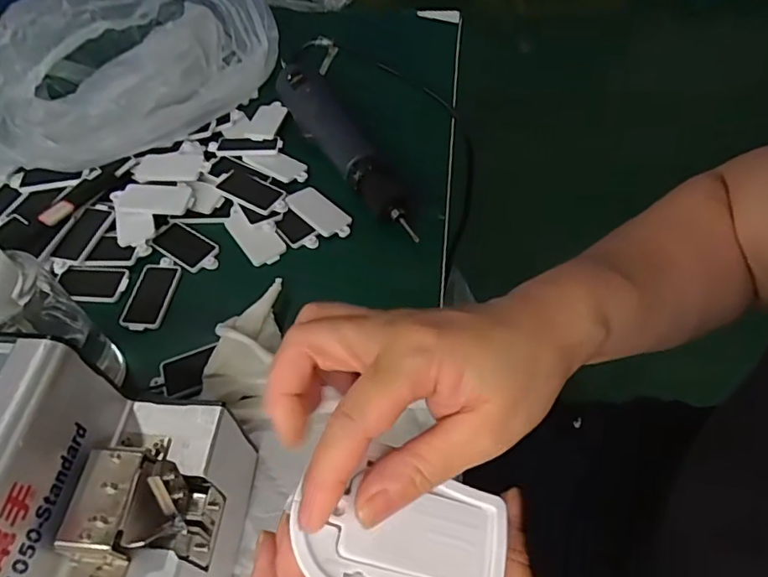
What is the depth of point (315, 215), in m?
0.480
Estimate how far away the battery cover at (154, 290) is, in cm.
44.8
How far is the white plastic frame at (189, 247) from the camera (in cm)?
47.3
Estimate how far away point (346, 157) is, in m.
0.497
